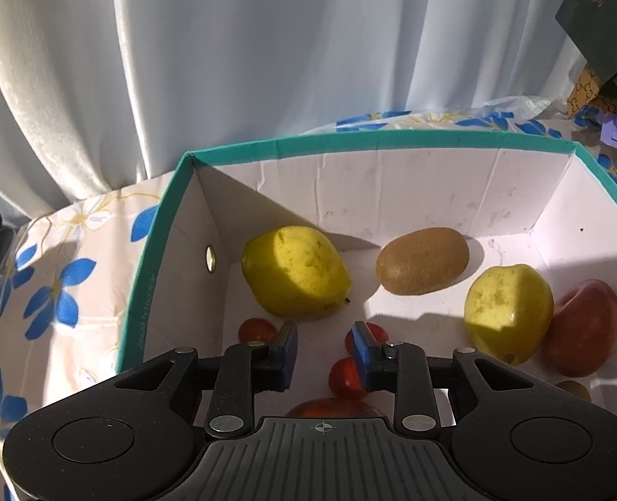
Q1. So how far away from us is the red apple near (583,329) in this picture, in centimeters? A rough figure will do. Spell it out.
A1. fourteen centimetres

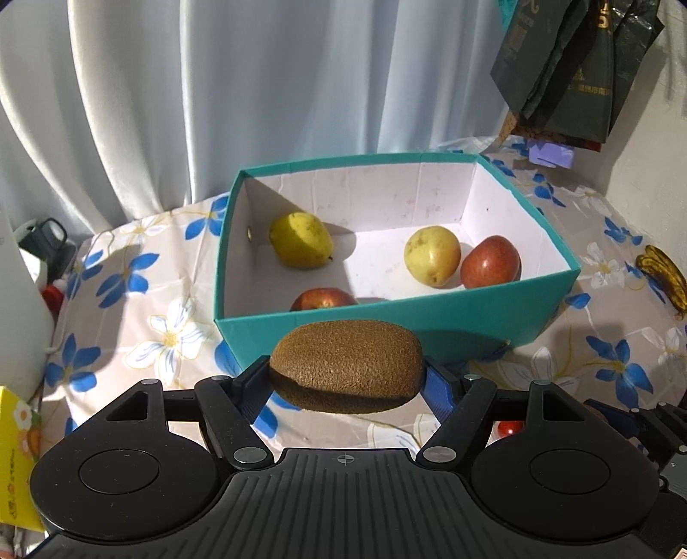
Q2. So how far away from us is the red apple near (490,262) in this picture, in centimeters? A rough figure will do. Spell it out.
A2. twenty-nine centimetres

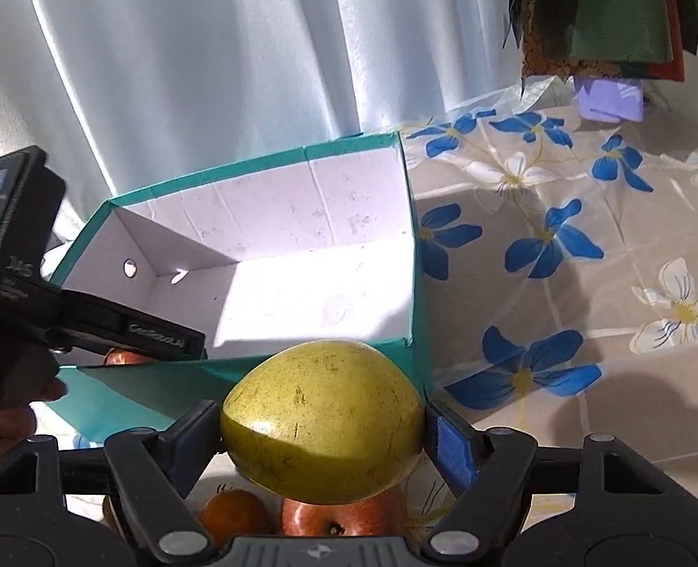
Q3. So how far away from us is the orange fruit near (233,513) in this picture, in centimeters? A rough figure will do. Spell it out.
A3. twenty-three centimetres

